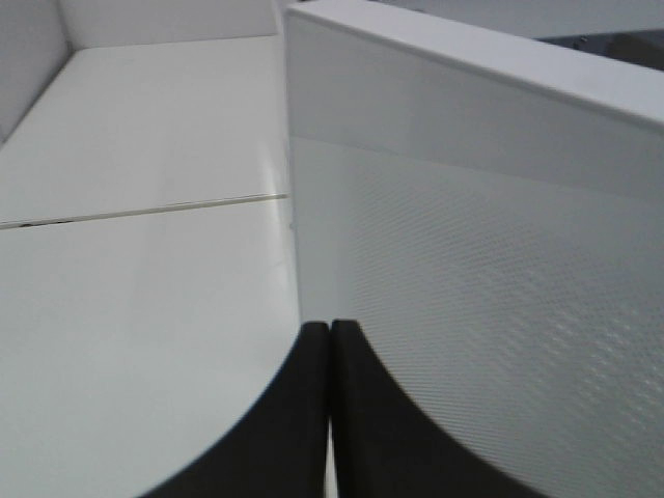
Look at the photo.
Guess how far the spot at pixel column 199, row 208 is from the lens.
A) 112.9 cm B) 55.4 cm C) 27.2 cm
B
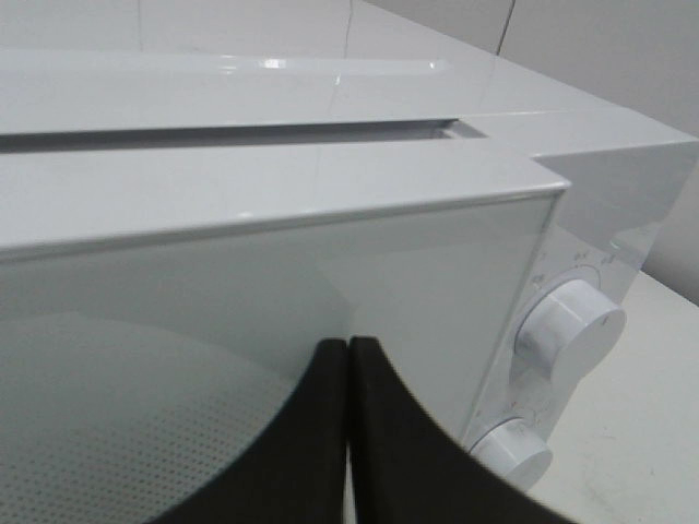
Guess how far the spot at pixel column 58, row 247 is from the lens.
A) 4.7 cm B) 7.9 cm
B
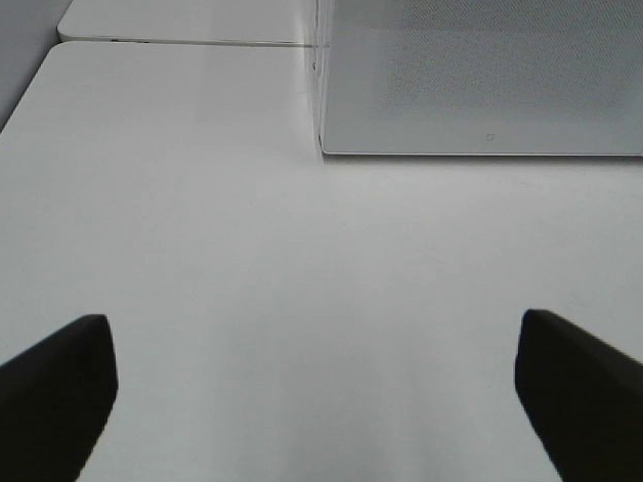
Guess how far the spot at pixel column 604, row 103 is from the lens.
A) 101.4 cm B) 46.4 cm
B
